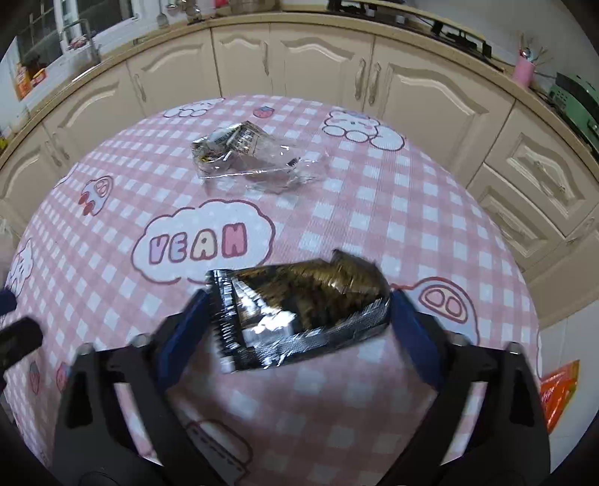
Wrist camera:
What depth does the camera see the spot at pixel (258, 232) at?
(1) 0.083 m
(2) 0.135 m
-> (2)
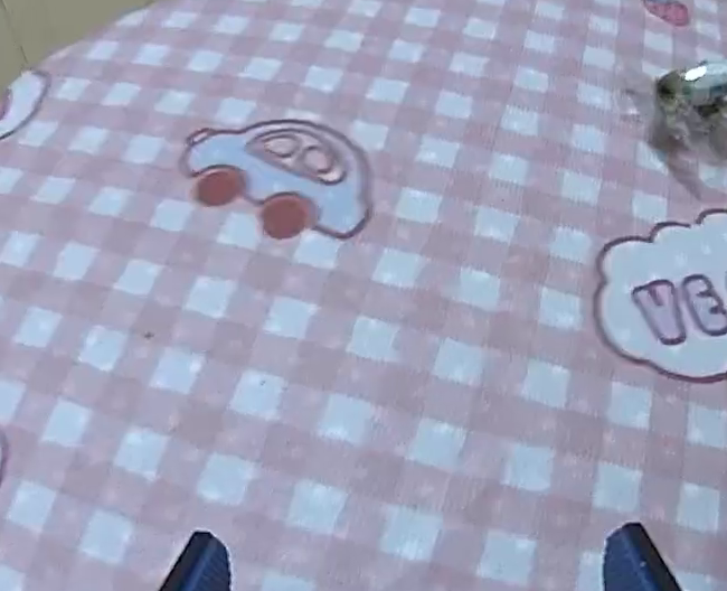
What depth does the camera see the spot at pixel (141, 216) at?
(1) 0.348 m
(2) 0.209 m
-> (2)
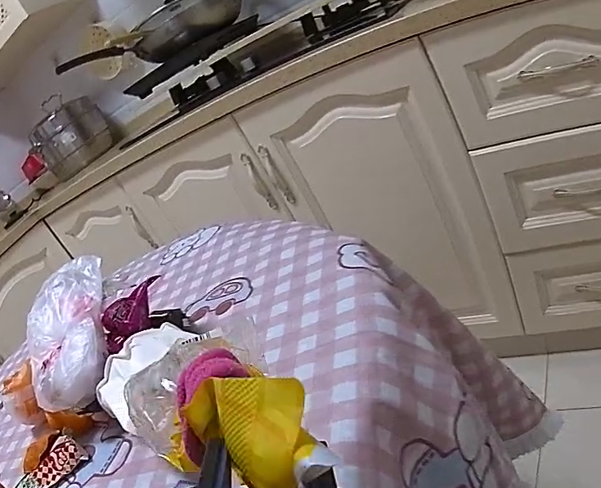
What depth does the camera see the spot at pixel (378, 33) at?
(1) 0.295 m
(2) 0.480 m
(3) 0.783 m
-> (3)
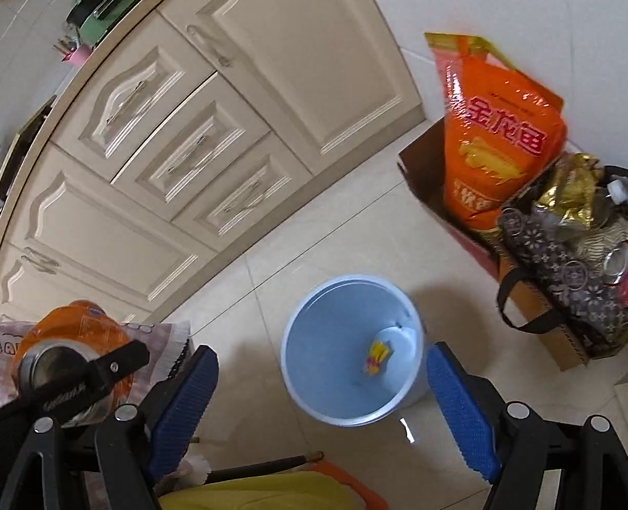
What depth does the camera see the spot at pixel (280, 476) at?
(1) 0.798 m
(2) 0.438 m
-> (2)
